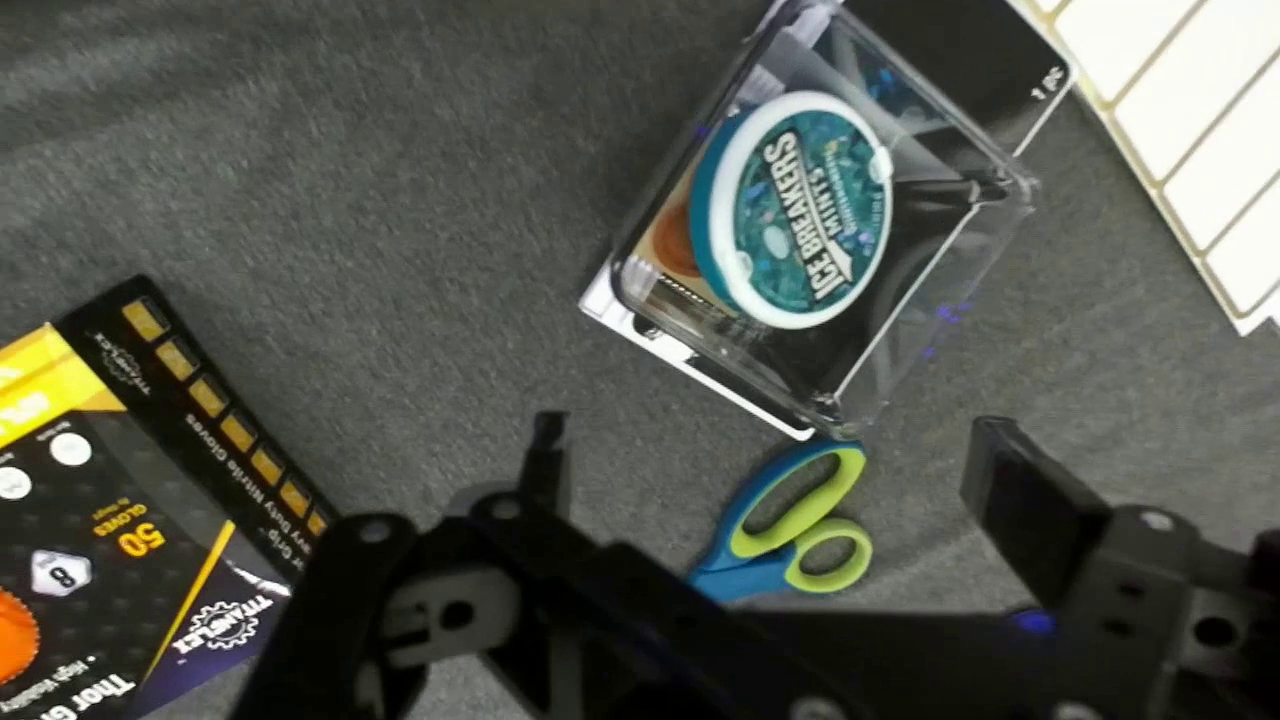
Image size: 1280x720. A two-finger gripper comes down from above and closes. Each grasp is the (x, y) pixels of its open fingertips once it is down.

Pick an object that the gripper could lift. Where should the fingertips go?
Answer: [[739, 330], [836, 82]]

